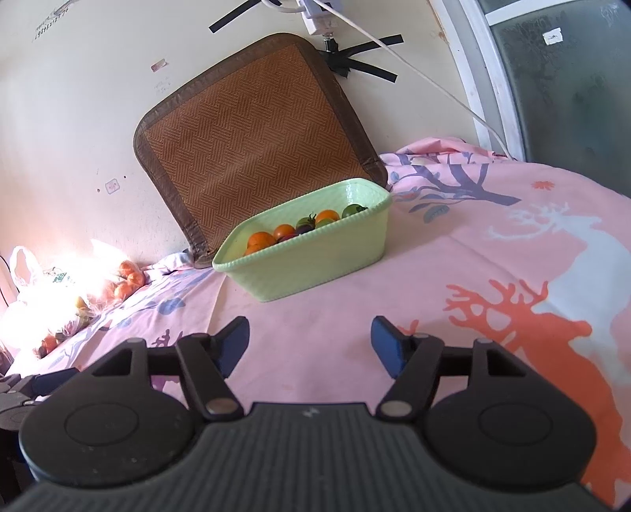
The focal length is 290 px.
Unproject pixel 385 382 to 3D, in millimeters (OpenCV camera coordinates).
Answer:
(42, 70, 144)

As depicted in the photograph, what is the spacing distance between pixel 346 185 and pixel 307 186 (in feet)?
0.52

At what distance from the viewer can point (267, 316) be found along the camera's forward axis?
0.810ft

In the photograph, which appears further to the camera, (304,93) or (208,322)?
(304,93)

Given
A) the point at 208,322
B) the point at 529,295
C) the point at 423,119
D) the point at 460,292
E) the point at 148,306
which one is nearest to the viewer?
the point at 529,295

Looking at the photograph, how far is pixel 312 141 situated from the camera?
48.1 cm

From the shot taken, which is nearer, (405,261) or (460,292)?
(460,292)

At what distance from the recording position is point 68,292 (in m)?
0.47

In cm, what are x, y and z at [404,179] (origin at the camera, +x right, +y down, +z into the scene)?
(15.6, -11.8, 44.8)

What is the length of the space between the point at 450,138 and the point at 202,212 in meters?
0.49

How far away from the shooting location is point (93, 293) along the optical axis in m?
0.44

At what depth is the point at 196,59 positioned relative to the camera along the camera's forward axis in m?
0.43

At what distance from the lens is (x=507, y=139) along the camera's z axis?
0.45m

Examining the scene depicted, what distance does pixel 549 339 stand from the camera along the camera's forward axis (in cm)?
11.4

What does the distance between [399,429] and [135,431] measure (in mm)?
53

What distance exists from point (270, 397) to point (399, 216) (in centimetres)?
24.7

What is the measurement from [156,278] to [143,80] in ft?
1.31

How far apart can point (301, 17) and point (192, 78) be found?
22.8cm

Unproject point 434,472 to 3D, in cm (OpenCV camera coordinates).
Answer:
(2.1, 3.7, 3.6)

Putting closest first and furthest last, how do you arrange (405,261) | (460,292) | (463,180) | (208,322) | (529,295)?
(529,295) → (460,292) → (405,261) → (208,322) → (463,180)

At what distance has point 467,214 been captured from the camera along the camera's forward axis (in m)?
0.27

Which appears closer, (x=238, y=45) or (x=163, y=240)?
(x=238, y=45)

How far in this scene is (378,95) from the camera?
48.0 centimetres
